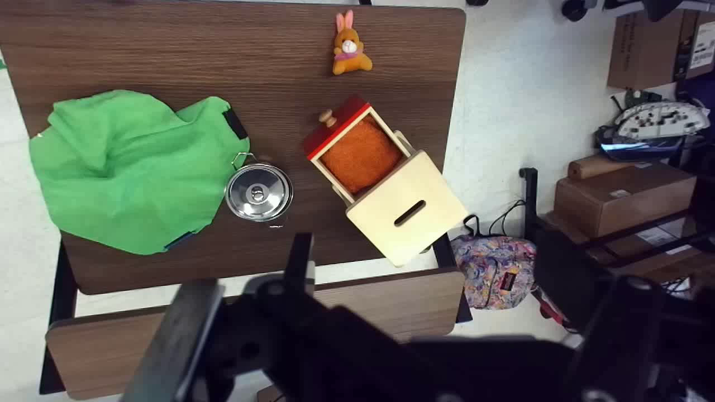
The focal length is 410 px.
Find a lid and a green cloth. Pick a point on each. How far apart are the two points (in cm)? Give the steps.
Lid: at (259, 190), depth: about 64.4 cm
Green cloth: at (132, 159), depth: about 58.4 cm
Gap across the image: about 17.1 cm
Depth gap = 64.4 - 58.4 = 6.0 cm
Straight-line distance = sqrt(gap across the image^2 + depth gap^2) = sqrt(17.1^2 + 6.0^2) = 18.1 cm
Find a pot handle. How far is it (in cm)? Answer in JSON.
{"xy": [242, 154], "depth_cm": 63.3}
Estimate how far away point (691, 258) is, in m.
1.44
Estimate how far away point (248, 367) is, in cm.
9.6
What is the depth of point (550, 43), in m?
1.39
